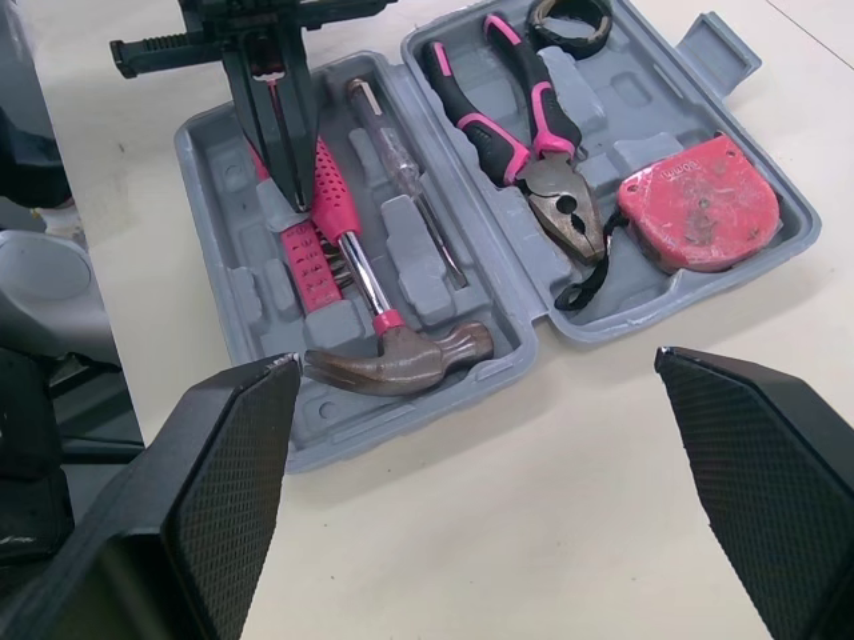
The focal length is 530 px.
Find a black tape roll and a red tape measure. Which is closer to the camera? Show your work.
Black tape roll: pixel (566, 20), depth ~ 29.1 cm
Red tape measure: pixel (689, 200), depth ~ 23.0 cm
Compare the depths: 23.0 < 29.1
Closer: red tape measure
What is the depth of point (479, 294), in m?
0.229
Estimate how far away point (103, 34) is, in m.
0.349
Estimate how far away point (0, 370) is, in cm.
30.9
